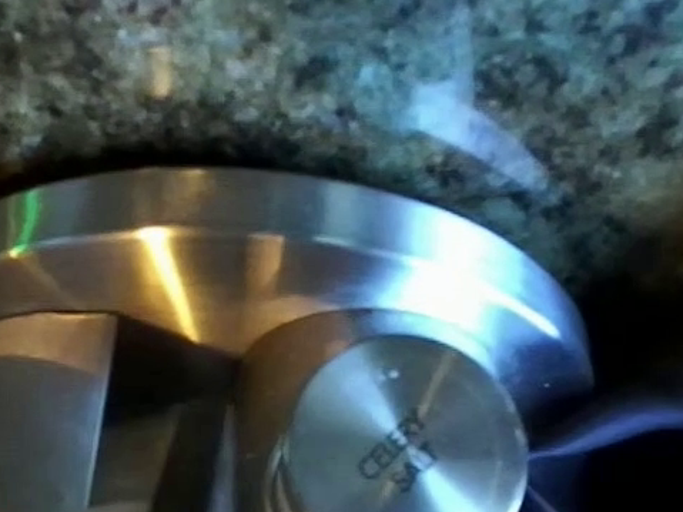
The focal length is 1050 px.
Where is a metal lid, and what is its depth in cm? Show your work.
Pixel: (401, 457)
Edges: (290, 426), (521, 499)
Size in pixels = √((521 − 290)² + (499 − 426)²) = 242 px
True size ≈ 4.4 cm
Distance from the camera = focal length × true size ÷ size in pixels = 1050 × 4.4 ÷ 242 = 19.1 cm
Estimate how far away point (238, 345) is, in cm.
24.9
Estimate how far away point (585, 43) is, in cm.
20.2
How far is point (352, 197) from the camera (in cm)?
22.2
